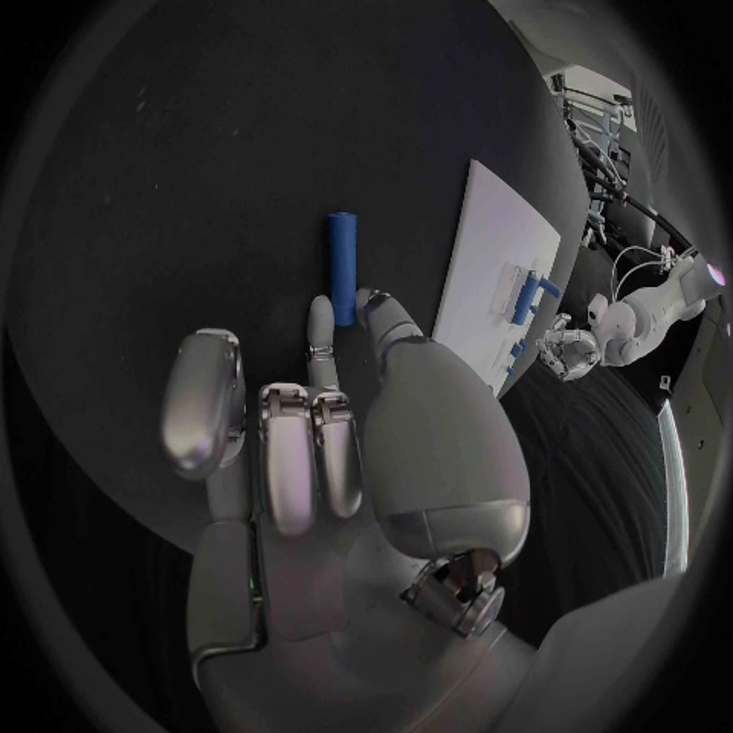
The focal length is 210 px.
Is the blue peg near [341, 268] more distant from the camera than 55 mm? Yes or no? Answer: yes
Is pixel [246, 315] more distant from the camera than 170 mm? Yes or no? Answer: no
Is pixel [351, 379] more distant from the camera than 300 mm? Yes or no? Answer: no
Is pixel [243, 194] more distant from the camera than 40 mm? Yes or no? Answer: yes
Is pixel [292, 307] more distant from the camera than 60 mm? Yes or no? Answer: yes
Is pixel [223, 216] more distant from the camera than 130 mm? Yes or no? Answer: no
